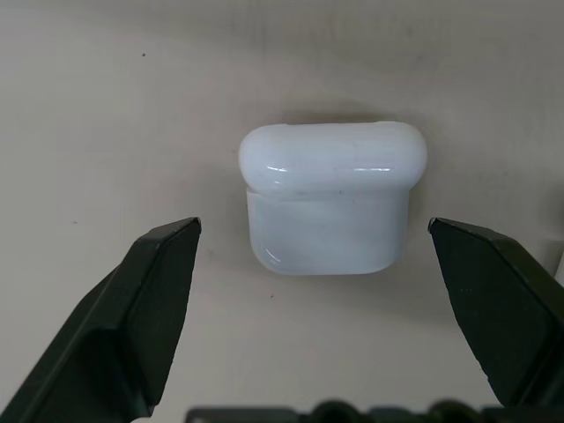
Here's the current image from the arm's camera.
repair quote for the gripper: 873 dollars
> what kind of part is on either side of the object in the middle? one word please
fingers
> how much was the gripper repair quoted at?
873 dollars
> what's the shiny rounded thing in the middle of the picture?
it looks like a white earbud case with its lid slightly askew.
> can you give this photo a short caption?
glossy white object between gripper fingers
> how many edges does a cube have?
12 edges
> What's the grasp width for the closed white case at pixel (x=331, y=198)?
0.046 meters or so.
